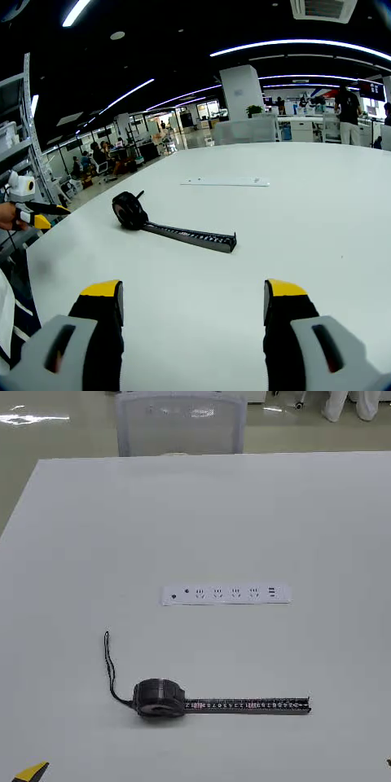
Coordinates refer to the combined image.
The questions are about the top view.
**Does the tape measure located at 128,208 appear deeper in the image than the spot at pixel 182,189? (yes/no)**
no

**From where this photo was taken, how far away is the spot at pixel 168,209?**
The depth is 17.6 in.

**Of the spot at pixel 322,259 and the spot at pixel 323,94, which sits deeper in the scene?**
It's the spot at pixel 323,94.

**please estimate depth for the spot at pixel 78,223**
I'd say 20.1 in.

